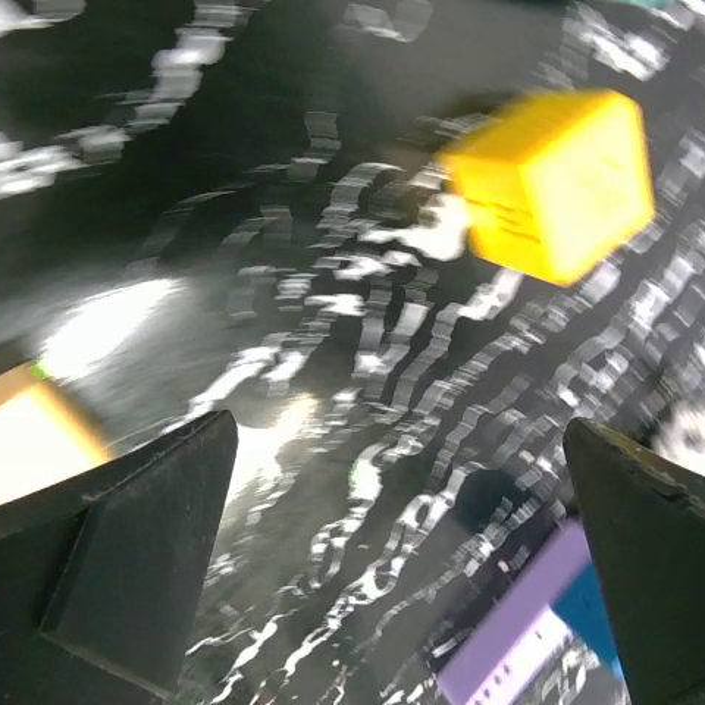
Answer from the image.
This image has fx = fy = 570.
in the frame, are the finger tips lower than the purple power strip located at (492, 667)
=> no
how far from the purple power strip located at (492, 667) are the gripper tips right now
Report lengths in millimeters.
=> 328
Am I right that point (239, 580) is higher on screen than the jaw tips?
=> no
